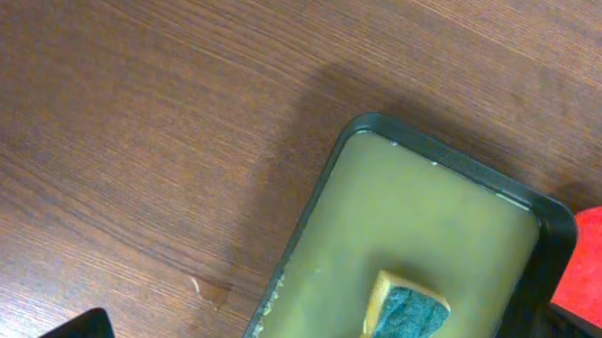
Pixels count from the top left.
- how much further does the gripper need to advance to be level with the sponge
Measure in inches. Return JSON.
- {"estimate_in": 6.3}
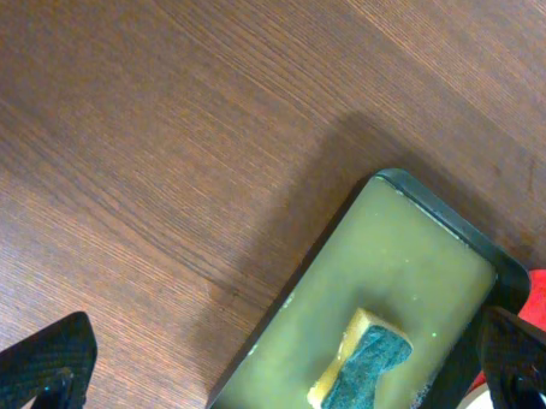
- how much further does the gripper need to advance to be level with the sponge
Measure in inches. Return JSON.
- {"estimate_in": 6.7}
